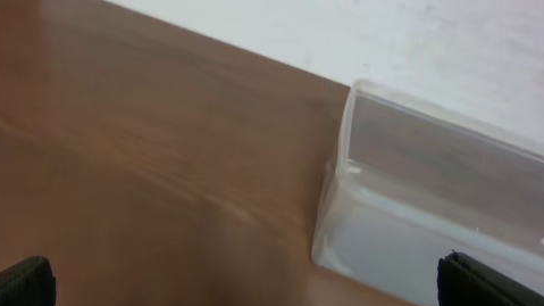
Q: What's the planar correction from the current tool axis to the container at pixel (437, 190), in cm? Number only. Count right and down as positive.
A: +20.1, +16.3
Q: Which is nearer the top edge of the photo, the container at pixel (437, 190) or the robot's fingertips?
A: the container at pixel (437, 190)
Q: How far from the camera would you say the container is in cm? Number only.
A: 42.2
